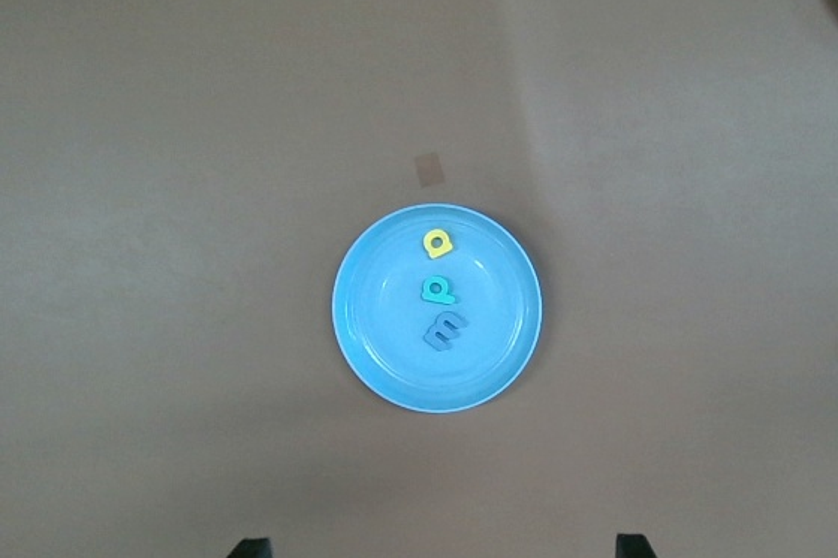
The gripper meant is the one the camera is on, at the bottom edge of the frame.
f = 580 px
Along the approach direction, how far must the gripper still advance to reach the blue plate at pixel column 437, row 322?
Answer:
15.9 inches from the fingertips.
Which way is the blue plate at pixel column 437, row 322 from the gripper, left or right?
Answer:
The answer is left.
